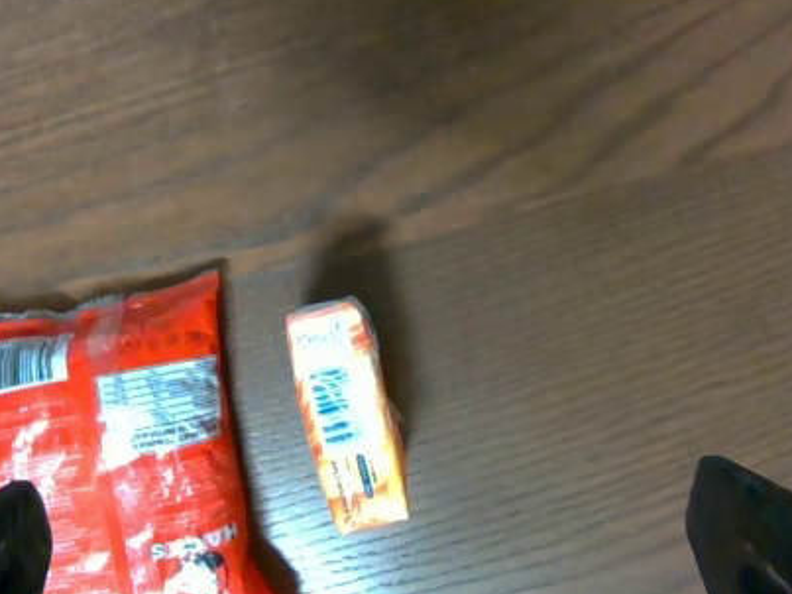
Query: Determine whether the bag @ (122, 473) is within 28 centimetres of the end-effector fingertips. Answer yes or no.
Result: Yes.
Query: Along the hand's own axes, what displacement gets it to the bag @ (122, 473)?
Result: The gripper should go 3.3 inches left, 3.4 inches down and 4.4 inches forward.
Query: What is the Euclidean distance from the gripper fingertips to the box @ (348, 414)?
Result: 4.5 inches away.
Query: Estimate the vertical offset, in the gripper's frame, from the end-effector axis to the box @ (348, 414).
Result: The gripper should go 2.0 inches down.
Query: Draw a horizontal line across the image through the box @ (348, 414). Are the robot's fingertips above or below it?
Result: In the image, the robot's fingertips are below the box @ (348, 414).
